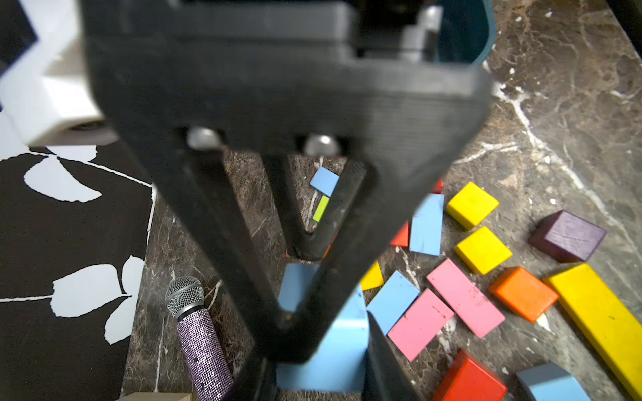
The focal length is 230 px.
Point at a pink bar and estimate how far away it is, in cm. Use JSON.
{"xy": [478, 312], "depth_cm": 20.0}
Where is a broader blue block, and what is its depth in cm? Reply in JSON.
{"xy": [398, 294], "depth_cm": 22.9}
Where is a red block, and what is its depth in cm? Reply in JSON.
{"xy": [471, 383], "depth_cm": 17.9}
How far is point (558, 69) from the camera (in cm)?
23.8
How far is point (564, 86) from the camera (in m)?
0.232
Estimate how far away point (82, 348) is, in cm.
35.2
